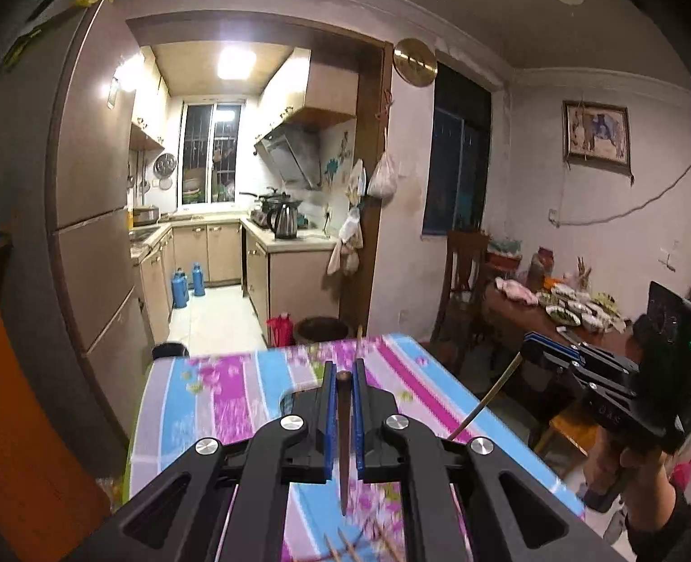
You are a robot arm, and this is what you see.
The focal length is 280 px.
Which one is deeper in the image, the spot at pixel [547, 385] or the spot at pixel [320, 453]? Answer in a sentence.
It's the spot at pixel [547, 385].

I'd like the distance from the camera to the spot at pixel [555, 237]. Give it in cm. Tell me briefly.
172 centimetres, roughly.

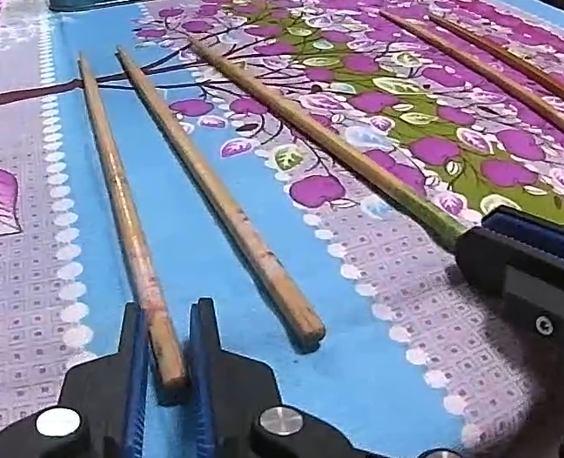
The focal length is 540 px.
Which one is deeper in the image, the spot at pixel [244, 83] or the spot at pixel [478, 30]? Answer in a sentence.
It's the spot at pixel [478, 30].

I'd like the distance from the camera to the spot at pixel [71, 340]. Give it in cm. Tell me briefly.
13 centimetres, roughly.

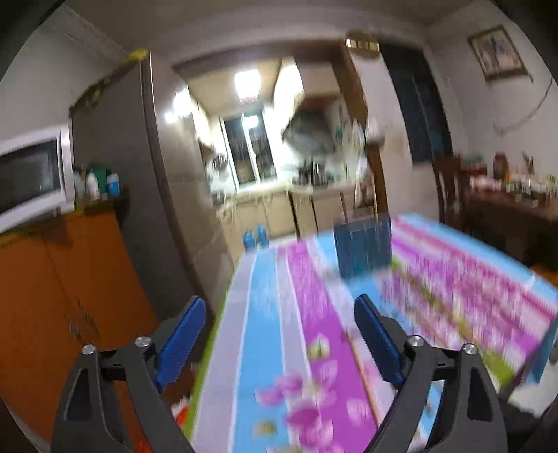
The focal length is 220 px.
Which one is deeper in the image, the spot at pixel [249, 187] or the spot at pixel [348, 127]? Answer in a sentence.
It's the spot at pixel [249, 187].

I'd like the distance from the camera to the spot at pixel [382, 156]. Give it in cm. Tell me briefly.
150 centimetres, roughly.

